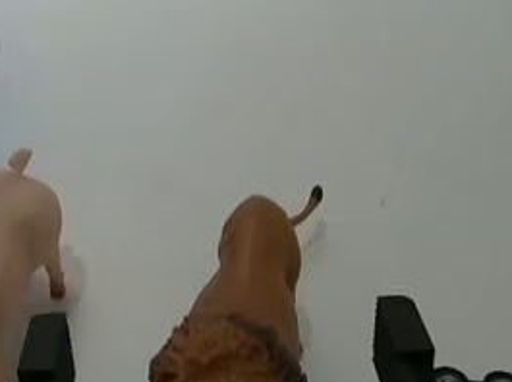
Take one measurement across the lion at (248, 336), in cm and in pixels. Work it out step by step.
True span ≈ 2.7 cm
Edge pixels: (173, 331), (298, 340)
Span in the image = √((298 - 173)² + (340 - 331)²) = 125 px
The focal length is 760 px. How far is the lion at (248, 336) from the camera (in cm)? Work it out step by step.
Depth = focal length · true span / span in the image = 760 · 2.7 / 125 = 16.4 cm
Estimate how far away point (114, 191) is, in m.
0.278
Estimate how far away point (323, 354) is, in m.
0.228
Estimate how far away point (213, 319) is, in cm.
16.5
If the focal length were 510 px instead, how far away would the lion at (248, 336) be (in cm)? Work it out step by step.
Depth = focal length · true span / span in the image = 510 · 2.7 / 125 = 11.0 cm
